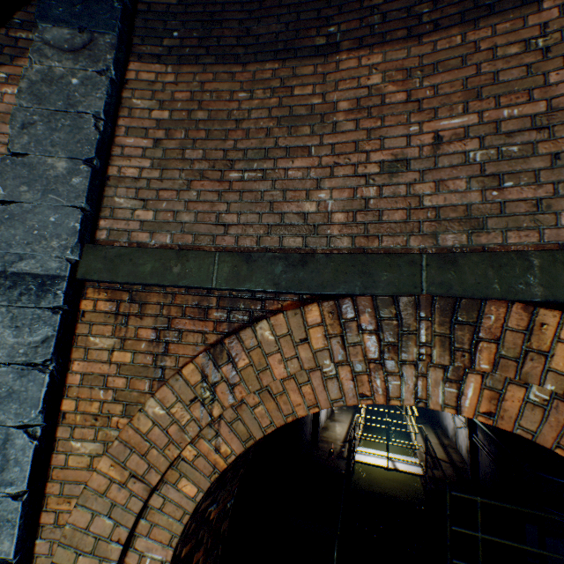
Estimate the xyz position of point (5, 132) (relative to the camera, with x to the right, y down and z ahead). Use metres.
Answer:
(-2.29, -1.24, 2.34)

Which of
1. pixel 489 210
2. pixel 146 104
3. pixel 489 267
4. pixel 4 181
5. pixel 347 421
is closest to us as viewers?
pixel 489 267

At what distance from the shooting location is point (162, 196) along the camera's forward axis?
7.56 feet

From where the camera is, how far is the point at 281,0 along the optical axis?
98.0 inches

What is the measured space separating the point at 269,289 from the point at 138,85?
7.22 feet

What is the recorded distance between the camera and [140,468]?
1844mm

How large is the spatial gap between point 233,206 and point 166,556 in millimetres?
2485

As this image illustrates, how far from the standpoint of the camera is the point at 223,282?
2021 mm

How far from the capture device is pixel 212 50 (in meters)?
2.50

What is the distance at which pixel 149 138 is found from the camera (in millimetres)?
2398

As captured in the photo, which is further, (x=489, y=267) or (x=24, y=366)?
(x=24, y=366)

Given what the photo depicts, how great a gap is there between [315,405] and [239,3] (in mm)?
3471

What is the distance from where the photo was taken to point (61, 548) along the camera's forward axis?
177cm

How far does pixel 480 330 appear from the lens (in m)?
1.54

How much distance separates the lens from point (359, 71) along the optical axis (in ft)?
7.22

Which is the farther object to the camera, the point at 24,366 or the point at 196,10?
the point at 196,10

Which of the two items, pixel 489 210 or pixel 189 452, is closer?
pixel 489 210

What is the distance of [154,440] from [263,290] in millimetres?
1219

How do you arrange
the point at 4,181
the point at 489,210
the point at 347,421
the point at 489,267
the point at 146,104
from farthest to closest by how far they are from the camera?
the point at 347,421
the point at 146,104
the point at 4,181
the point at 489,210
the point at 489,267

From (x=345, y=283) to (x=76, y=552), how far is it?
7.89 ft

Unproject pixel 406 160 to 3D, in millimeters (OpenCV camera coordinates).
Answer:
(873, -848, 1975)

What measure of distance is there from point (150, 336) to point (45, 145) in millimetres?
1663

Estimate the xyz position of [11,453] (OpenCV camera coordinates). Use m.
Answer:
(-1.74, 1.11, 1.82)
